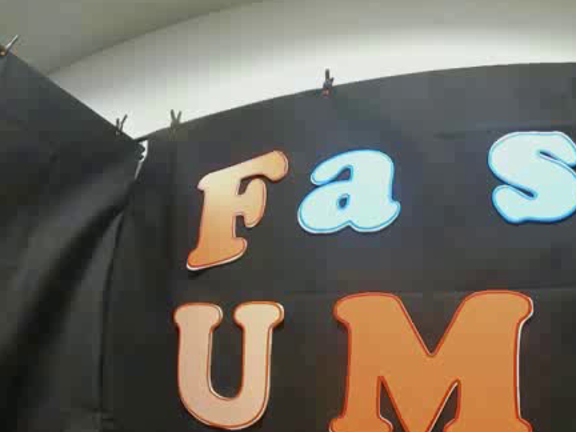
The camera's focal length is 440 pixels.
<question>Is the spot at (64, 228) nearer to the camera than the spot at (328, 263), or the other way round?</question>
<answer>spot at (328, 263)</answer>
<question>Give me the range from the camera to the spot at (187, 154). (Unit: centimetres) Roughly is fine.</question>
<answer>132</answer>
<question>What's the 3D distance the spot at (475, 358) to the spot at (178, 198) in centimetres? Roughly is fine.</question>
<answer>92</answer>
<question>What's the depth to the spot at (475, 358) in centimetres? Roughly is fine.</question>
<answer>64</answer>
